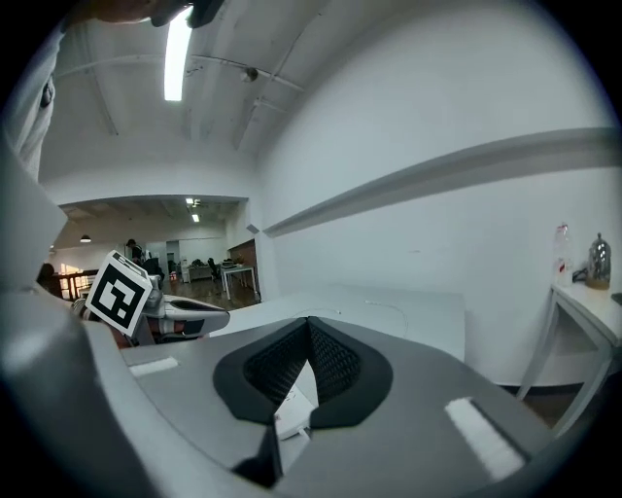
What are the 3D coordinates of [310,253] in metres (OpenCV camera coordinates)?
(-0.009, 0.084, 1.817)

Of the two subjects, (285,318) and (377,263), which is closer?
(285,318)

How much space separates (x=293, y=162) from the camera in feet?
5.686

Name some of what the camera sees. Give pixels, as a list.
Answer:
- strip light (177, 54)

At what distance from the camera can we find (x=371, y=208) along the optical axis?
1.113 meters

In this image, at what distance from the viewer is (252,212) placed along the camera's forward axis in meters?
2.830

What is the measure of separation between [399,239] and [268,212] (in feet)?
7.003

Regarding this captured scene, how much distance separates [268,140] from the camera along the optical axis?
2.413 meters

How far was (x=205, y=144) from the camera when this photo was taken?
223.3 cm

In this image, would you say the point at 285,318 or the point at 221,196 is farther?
the point at 221,196

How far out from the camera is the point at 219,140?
240.8cm

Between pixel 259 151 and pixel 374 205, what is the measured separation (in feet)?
9.991

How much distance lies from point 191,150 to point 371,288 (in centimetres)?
367.6

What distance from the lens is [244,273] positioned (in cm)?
475.9

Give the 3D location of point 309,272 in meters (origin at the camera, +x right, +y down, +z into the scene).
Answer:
(-0.022, 0.334, 1.843)

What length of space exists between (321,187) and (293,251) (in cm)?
110.2

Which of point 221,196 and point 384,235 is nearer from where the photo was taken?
point 384,235

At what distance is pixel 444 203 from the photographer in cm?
68.7
